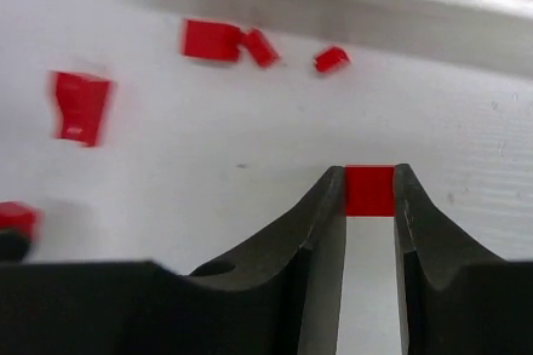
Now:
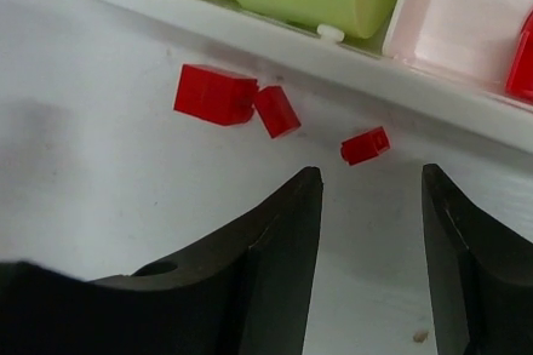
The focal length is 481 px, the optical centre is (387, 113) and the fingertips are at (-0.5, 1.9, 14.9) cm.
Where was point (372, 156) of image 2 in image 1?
[338, 70]
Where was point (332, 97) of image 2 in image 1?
[301, 32]
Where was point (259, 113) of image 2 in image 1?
[248, 49]
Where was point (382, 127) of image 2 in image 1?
[341, 47]
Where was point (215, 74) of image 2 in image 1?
[210, 23]
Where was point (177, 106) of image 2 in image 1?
[184, 51]
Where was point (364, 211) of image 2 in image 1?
[338, 114]
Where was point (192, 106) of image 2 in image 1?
[195, 51]
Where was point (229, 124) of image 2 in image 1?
[226, 62]
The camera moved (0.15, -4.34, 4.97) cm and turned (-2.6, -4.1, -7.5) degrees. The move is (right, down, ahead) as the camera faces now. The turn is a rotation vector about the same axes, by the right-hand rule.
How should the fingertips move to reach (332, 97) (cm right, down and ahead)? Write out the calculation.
Match in image 1: (301, 32)
Lens distortion: small
With the camera's turn undone = (301, 32) rotated by (2.6, 4.1, 7.5) degrees = (348, 2)
Parallax in y = 2 − 97 = -95 px
Pixels from centre = 2 − 113 = -111 px
Depth = (focal length × move down − pixels from centre × move ahead) ÷ parallax = (481 × (-4.34) − (-111) × 4.97) ÷ (-95) = (-2087.54 − (-551.67)) ÷ (-95) = -1535.87 ÷ (-95) = 16.2 cm
Right of the camera = (x − centre x) × depth ÷ focal length = (332 − 387) × 16.2 ÷ 481 = -1.9 cm
Down from the camera = (y − centre y) × depth ÷ focal length = (97 − 113) × 16.2 ÷ 481 = -0.5 cm
From the fingertips = (right, down, depth) − fingertips = (-1.9, -0.5, 16.2) − (-0.5, 1.9, 14.9) = (-1.4, -2.4, 1.3) cm
Between the fingers? no
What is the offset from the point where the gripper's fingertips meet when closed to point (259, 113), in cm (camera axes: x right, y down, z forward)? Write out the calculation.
Match in image 1: (248, 49)
Lens distortion: small
With the camera's turn undone = (248, 49) rotated by (2.6, 4.1, 7.5) degrees = (294, 13)
Parallax in y = 13 − 113 = -100 px
Pixels from centre = 13 − 113 = -100 px
Depth = (focal length × move down − pixels from centre × move ahead) ÷ parallax = (481 × (-4.34) − (-100) × 4.97) ÷ (-100) = (-2087.54 − (-497)) ÷ (-100) = -1590.54 ÷ (-100) = 15.9 cm
Right of the camera = (x − centre x) × depth ÷ focal length = (259 − 387) × 15.9 ÷ 481 = -4.2 cm
Down from the camera = (y − centre y) × depth ÷ focal length = (113 − 113) × 15.9 ÷ 481 = 0.0 cm
From the fingertips = (right, down, depth) − fingertips = (-4.2, 0.0, 15.9) − (-0.5, 1.9, 14.9) = (-3.7, -1.9, 1.0) cm
Between the fingers? no
